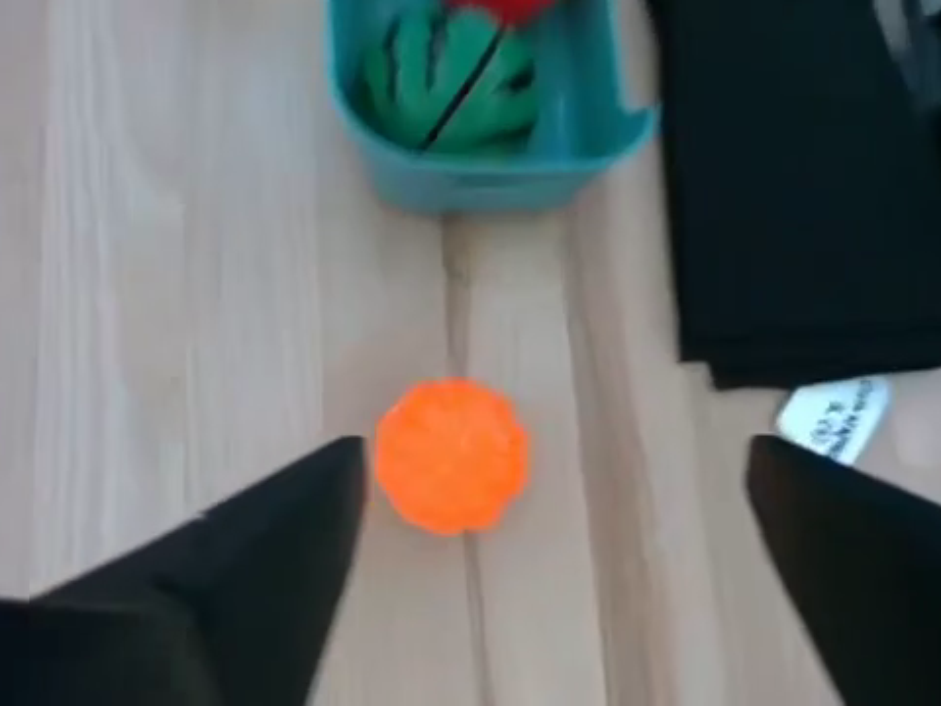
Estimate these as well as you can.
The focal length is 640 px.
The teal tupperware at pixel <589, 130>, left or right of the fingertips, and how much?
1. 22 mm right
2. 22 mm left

1

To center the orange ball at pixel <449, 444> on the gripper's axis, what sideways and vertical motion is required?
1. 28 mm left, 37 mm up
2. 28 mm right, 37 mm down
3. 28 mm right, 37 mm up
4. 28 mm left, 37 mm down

4

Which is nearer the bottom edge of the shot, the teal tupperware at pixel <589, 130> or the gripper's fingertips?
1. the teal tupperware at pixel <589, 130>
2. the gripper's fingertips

2

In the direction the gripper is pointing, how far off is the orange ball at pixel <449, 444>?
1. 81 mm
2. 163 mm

1

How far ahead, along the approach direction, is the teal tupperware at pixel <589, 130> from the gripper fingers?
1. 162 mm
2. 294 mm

1

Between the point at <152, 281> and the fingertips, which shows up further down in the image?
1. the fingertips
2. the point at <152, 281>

1

